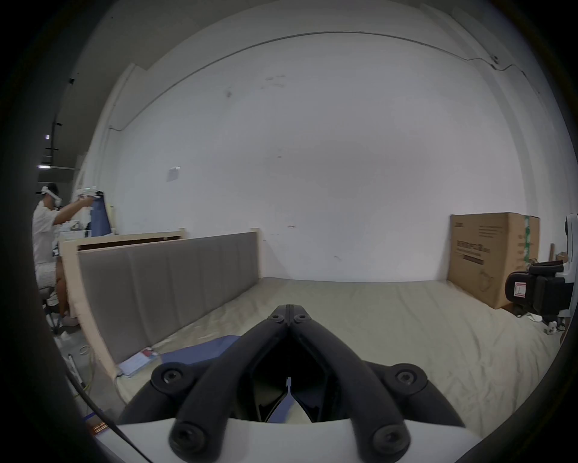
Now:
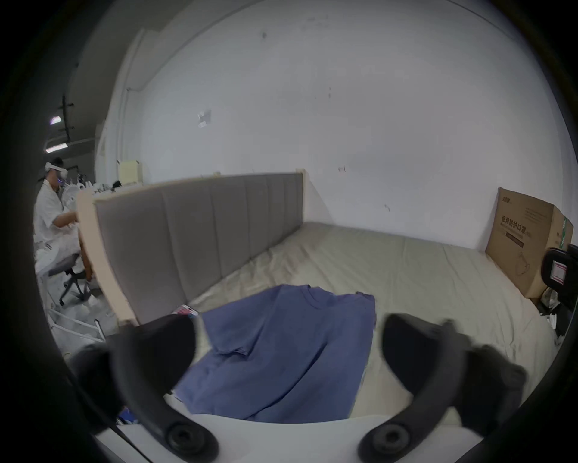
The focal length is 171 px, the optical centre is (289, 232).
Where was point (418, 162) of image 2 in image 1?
[364, 212]
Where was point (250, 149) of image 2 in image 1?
[212, 208]
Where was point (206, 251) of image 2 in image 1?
[164, 304]
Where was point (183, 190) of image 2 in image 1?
[145, 253]
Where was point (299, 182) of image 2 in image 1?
[253, 241]
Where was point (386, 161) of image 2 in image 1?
[334, 215]
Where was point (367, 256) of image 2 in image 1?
[314, 307]
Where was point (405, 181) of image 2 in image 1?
[353, 232]
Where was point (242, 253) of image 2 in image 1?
[197, 307]
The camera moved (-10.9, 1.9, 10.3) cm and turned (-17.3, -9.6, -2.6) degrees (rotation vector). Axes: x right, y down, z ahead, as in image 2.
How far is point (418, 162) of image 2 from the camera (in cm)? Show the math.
In image 1: (364, 212)
Lens distortion: too large to triangulate
Depth: about 81.9 cm
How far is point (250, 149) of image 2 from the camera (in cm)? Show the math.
In image 1: (212, 208)
Lens distortion: too large to triangulate
Depth: about 128.1 cm
